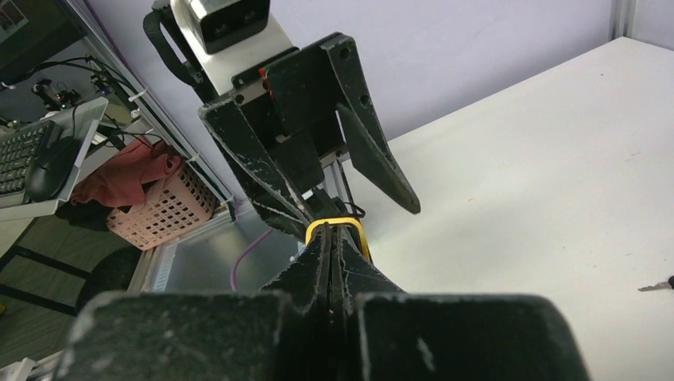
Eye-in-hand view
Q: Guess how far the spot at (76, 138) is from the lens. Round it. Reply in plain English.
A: The distance from the camera to the spot at (76, 138) is 52 centimetres.
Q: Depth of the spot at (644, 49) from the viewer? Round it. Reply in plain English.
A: The distance between the lens and the spot at (644, 49) is 71 centimetres.
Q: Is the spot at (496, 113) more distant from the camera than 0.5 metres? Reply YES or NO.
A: YES
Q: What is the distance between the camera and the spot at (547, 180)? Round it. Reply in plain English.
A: The distance between the lens and the spot at (547, 180) is 58 centimetres.
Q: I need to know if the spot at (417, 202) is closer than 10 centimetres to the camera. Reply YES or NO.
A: NO
